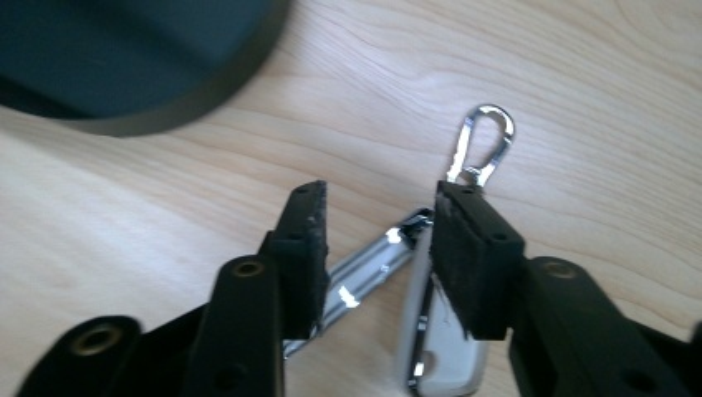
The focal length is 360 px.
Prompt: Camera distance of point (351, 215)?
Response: 16.0 centimetres

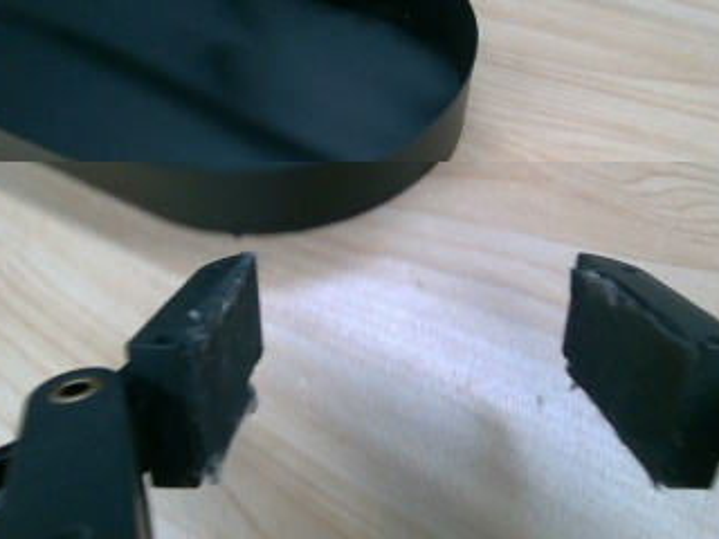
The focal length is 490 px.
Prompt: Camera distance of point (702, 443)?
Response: 6.7 centimetres

